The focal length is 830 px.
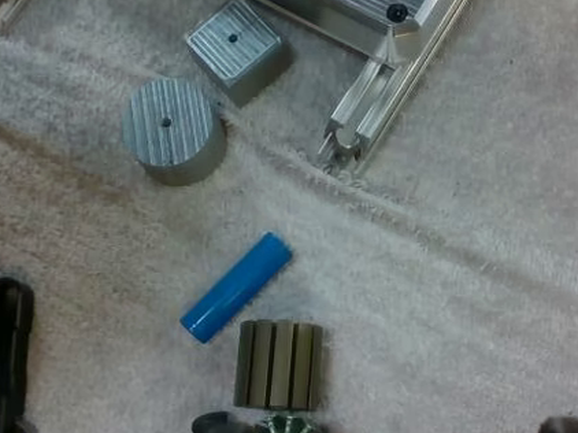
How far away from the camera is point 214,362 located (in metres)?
0.43

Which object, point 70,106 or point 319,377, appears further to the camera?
point 70,106

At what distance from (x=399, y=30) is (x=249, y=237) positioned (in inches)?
5.16

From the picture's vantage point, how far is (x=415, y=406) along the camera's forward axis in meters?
0.40

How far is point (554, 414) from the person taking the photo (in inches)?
15.47

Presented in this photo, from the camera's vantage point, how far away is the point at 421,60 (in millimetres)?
439

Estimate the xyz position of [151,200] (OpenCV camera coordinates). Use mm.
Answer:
(-74, -8, 457)

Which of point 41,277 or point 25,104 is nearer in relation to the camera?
point 41,277

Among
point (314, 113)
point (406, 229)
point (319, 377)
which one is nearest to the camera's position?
point (319, 377)

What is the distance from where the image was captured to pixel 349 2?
1.345 ft

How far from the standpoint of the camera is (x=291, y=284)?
0.43 m

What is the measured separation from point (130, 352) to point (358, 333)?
117 millimetres

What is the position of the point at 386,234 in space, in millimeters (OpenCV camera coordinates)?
(51, 10, 432)

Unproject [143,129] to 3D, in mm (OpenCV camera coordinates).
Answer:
(-75, -45, 439)

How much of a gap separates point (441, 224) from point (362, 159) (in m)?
0.05

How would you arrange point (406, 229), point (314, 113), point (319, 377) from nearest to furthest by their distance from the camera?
point (319, 377)
point (406, 229)
point (314, 113)

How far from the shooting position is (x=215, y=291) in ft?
1.39

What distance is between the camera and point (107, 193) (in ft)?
1.51

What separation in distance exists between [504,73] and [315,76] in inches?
4.07

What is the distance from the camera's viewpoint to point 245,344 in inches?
15.61

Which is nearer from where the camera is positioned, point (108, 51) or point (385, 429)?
point (385, 429)

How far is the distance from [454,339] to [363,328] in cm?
4.6

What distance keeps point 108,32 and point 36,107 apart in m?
0.06
